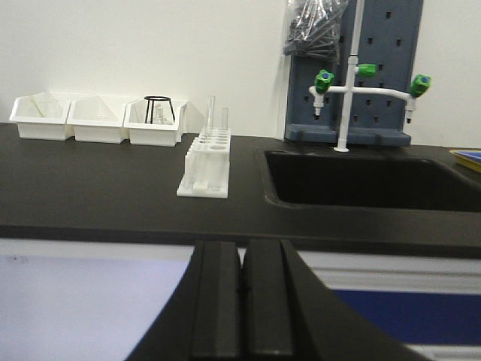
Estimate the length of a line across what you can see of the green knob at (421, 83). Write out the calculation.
True span ~ 5.2 cm
Opposite edges: (418, 96), (423, 75)
Span in pixels = sqrt((423 - 418)**2 + (96 - 75)**2) = 22 px
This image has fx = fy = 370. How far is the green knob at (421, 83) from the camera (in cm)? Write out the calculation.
Depth = focal length * true span / span in pixels = 370 * 5.2 / 22 = 87.5 cm
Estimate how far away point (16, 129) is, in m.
1.196
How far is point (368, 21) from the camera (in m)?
1.185
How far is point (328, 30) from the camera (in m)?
1.138
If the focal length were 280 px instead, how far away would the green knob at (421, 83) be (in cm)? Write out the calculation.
Depth = focal length * true span / span in pixels = 280 * 5.2 / 22 = 66.2 cm
